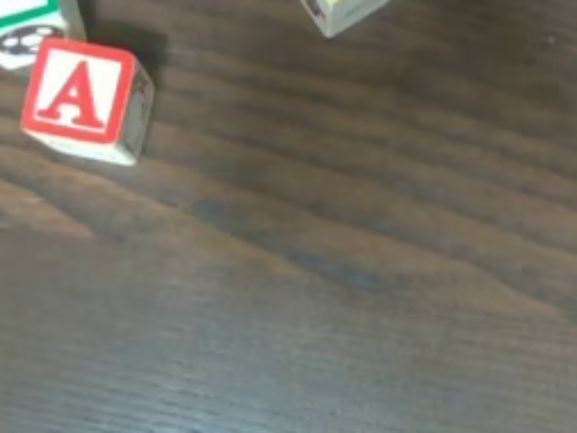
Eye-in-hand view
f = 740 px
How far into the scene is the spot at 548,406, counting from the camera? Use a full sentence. Seen from the camera, the spot at 548,406 lies at a depth of 0.241 metres.
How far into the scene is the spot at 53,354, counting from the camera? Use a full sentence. Seen from the camera, the spot at 53,354 lies at a depth of 0.248 metres.
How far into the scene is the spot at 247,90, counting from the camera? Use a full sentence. Seen from the camera, the spot at 247,90 lies at a depth of 0.257 metres.
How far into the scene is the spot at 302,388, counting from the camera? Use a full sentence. Seen from the camera, the spot at 302,388 lies at a depth of 0.244 metres.
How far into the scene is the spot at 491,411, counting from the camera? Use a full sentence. Seen from the camera, the spot at 491,411 lies at a depth of 0.241 metres.
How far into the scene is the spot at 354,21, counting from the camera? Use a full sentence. Seen from the camera, the spot at 354,21 lies at a depth of 0.258 metres.
